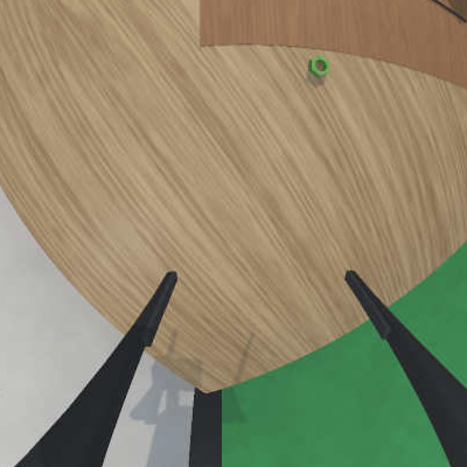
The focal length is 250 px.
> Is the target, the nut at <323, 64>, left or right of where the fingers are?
Right
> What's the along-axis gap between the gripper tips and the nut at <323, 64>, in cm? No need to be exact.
11 centimetres
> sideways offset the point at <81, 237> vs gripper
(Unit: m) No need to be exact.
0.18 metres to the left
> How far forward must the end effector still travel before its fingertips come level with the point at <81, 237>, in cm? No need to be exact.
11 centimetres
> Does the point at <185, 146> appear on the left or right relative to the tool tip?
Left
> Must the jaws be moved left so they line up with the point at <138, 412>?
Yes
